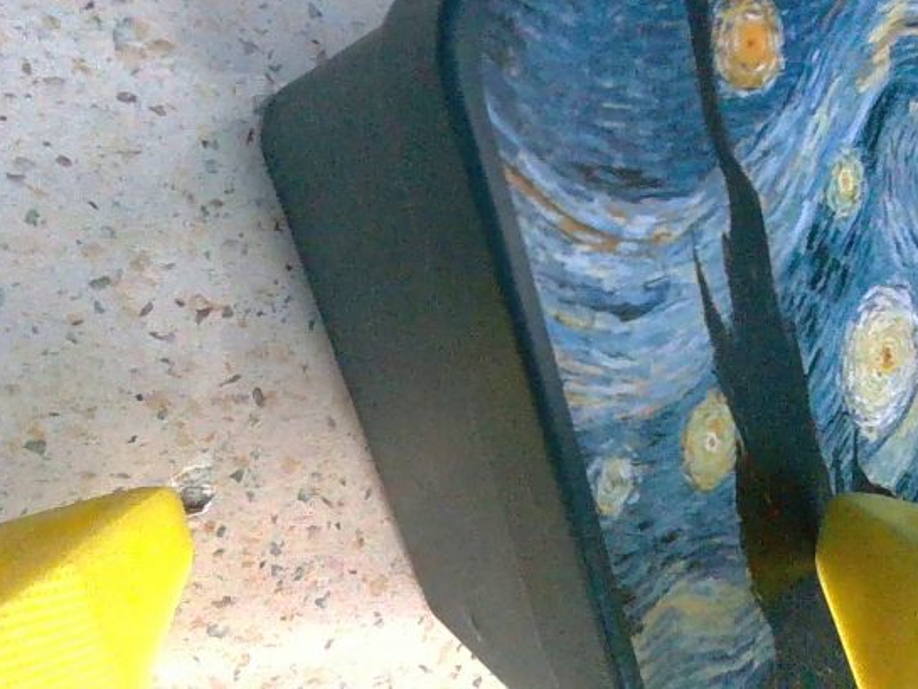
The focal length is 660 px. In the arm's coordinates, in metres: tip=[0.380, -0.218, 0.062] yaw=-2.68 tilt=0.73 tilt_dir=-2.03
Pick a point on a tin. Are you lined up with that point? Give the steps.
Tin: pixel (443, 388)
Where the gripper would land, going straight down: (500, 524)
Error right in the picture ≈ -0.010 m
Error up in the picture ≈ 0.022 m
Picture right, in the arm's axes = (cos(yaw), sin(yaw)) = (cos(-2.68), sin(-2.68)) = (-0.895, -0.445)
Picture up, in the arm's axes = (-sin(yaw), cos(yaw)) = (0.445, -0.895)
Move = error right × picture right + error up × picture up = -0.010 × (-0.895, -0.445) + 0.022 × (0.445, -0.895) = (0.019, -0.015) m
Goal = tip + move = (0.380, -0.218) + (0.019, -0.015) = (0.399, -0.233) m
Distance to move = √(0.019² + (-0.015)²) = 0.024 m
Lined up (within 0.02 m)? 0.024 ≥ 0.02, so no
